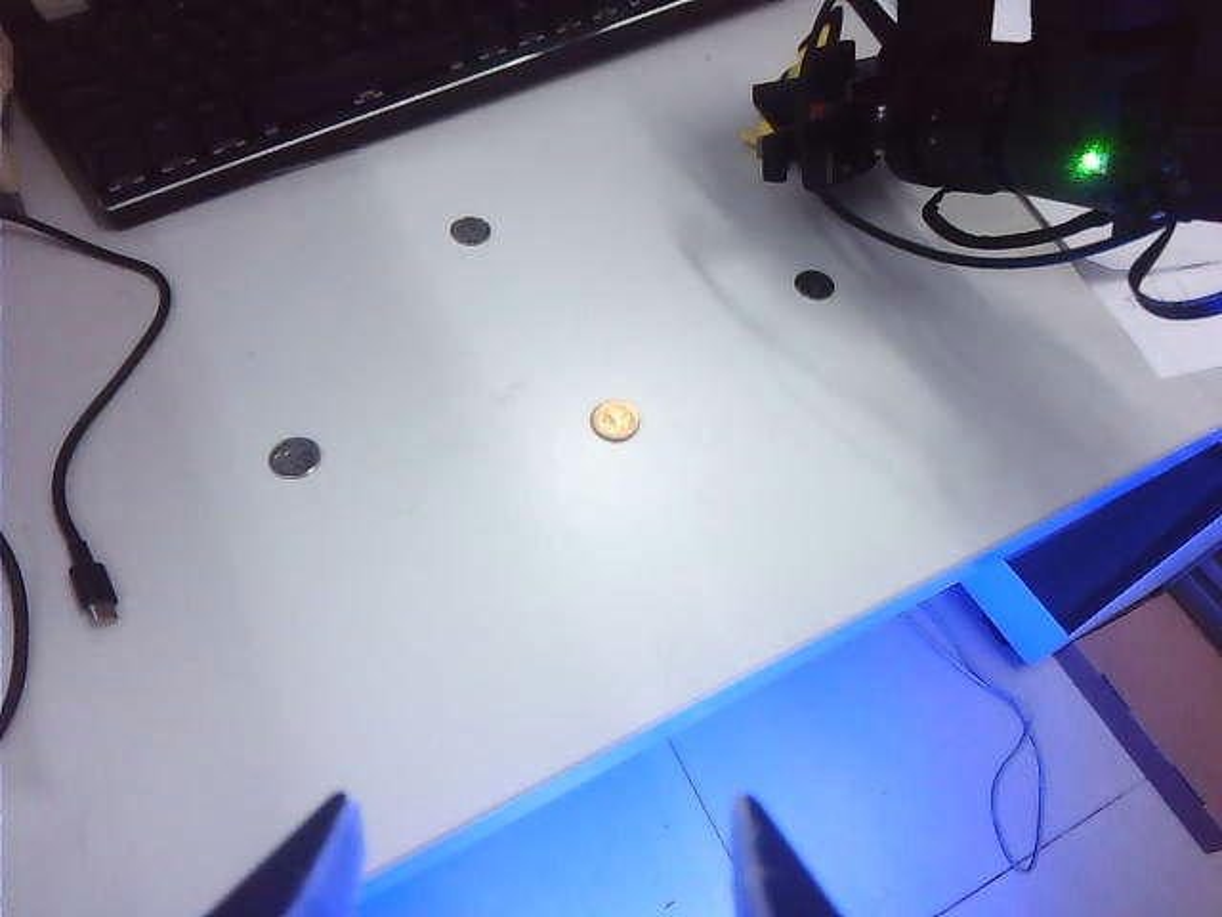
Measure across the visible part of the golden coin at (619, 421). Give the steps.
Physical size ≈ 2.0 cm
Edge pixels: (590, 421), (640, 421)
Size in pixels = 640 - 590 = 50 px
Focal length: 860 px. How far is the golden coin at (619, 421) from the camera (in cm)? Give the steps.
Depth = focal length × physical size / size in pixels = 860 × 2.0 / 50 = 34.4 cm
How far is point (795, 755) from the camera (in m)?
1.048
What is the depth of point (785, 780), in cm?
103.0
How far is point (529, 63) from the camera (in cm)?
45.8
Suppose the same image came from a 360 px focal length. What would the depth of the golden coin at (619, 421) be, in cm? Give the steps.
Depth = focal length × physical size / size in pixels = 360 × 2.0 / 50 = 14.4 cm
